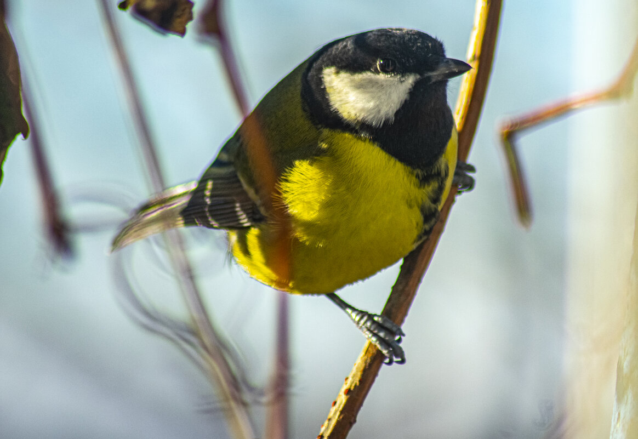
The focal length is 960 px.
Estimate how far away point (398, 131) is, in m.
0.275
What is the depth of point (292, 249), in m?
0.277
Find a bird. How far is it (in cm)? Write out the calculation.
Pixel: (334, 171)
Endpoints: (114, 250), (466, 64)
Size in pixels = sqrt((466 - 114)^2 + (250 - 64)^2) = 398 px
True size ≈ 11.5 cm
Depth = focal length * true size / size in pixels = 960 * 11.5 / 398 = 27.7 cm
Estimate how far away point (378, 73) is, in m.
0.276
